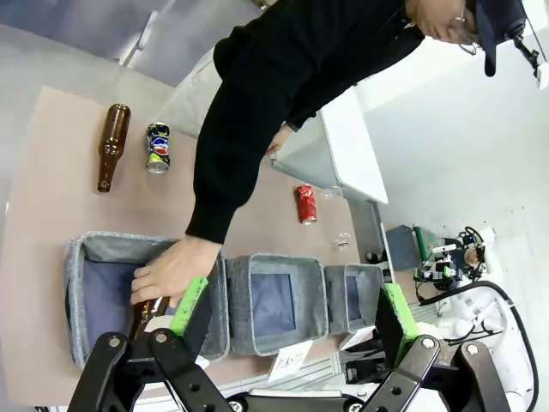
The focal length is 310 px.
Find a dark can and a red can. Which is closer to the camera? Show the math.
Dark can: pixel (156, 148), depth ~ 60.4 cm
Red can: pixel (306, 203), depth ~ 94.6 cm
Comparison: 60.4 < 94.6
Closer to the camera: dark can
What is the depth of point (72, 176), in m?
0.494
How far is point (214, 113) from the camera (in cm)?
44.7
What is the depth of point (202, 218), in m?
0.468
